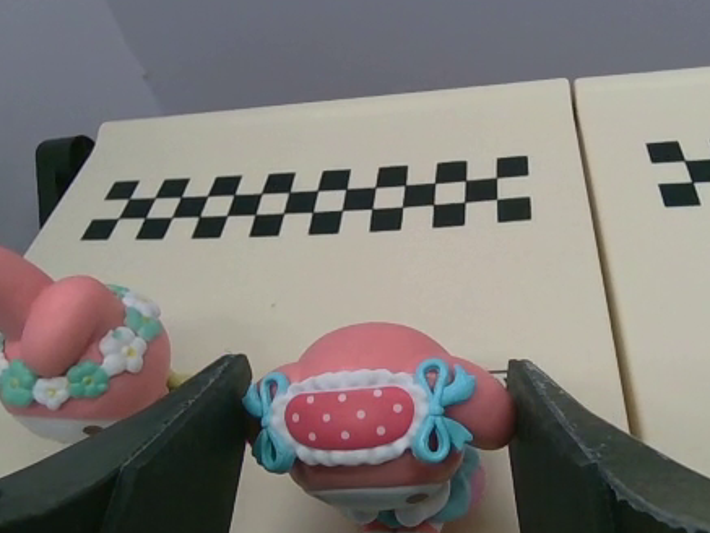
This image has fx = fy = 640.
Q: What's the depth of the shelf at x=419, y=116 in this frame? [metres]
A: About 0.280 metres
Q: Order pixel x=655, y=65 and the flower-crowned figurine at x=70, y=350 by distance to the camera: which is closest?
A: The flower-crowned figurine at x=70, y=350
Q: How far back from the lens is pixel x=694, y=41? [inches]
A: About 14.8 inches
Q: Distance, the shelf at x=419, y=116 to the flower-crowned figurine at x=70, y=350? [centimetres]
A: About 17.9 centimetres
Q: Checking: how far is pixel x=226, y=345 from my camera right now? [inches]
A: About 8.6 inches
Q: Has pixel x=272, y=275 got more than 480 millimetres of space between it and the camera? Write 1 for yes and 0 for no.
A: 0
